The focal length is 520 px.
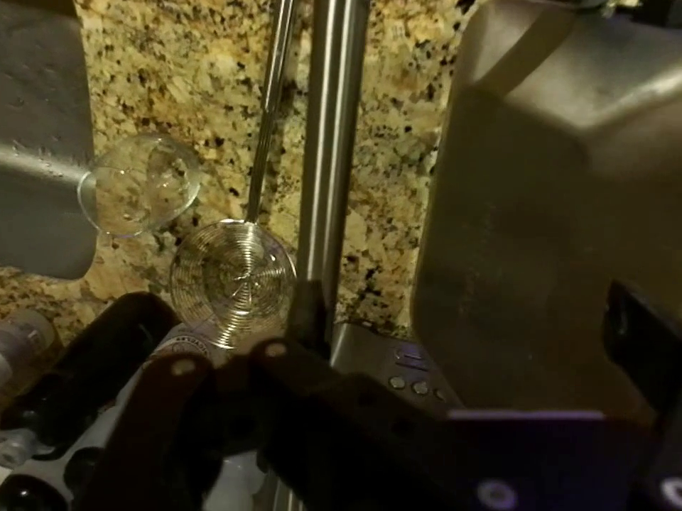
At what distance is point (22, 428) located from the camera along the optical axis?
0.47 meters

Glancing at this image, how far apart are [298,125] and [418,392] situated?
0.943 feet

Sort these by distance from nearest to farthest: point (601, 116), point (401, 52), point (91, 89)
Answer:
1. point (601, 116)
2. point (401, 52)
3. point (91, 89)

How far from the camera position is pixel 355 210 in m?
0.54

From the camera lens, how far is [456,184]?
0.32 m

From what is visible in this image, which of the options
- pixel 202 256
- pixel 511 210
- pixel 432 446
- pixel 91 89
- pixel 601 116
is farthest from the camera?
pixel 202 256

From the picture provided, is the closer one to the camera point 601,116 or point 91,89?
point 601,116

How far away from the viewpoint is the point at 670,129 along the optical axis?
0.633 ft

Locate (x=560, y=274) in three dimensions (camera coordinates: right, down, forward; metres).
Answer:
(0.107, 0.009, 0.249)

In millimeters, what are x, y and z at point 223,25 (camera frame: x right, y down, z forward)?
(-106, -210, 480)

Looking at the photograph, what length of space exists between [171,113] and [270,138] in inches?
4.32

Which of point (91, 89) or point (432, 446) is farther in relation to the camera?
point (91, 89)

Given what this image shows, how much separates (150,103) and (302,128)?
156 mm

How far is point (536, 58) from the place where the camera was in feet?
0.83

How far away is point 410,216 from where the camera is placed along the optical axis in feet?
1.73

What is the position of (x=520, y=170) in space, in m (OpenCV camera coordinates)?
(0.092, -0.044, 0.263)

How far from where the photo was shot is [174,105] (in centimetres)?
52.8

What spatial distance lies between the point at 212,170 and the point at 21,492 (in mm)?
356

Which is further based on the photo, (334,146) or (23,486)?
(23,486)

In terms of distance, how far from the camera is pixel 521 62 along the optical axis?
0.863ft

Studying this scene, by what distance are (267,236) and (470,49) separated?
32.1 centimetres

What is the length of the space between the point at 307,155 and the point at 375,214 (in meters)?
0.34

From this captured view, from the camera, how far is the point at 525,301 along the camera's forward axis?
27.6cm
